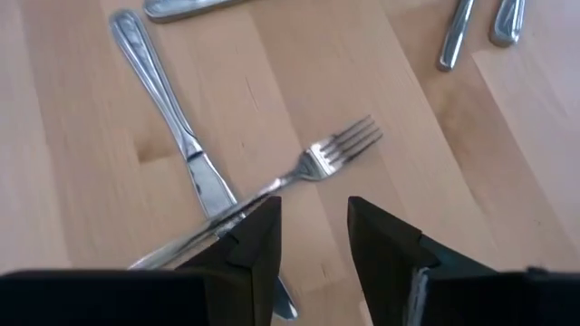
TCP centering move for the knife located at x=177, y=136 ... Left by 7.7 cm and up by 0.9 cm.
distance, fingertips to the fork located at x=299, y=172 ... 6.9 cm.
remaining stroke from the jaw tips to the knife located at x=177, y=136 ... 7.3 cm.
